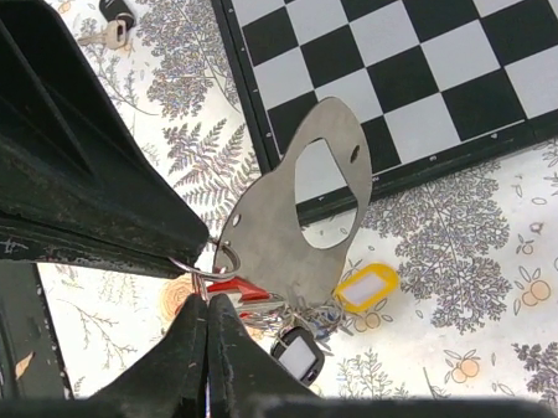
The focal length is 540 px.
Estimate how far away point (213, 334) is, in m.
0.109
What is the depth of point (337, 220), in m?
0.359
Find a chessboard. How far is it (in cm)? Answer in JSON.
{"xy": [475, 34], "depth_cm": 32.6}
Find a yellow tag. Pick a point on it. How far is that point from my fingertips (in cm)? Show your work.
Where the fingertips would meet: pixel (209, 304), depth ≈ 14.9 cm
Yellow tag: pixel (366, 288), depth ≈ 34.1 cm
Ahead = object depth - fingertip depth = 34.1 - 14.9 = 19.2 cm
Right of the fingertips ≈ 9.9 cm
Down from the fingertips ≈ 1.4 cm
Total distance = √(ahead² + right² + down²) = √(19.2² + 9.9² + 1.4²) = 21.6 cm
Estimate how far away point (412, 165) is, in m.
0.327
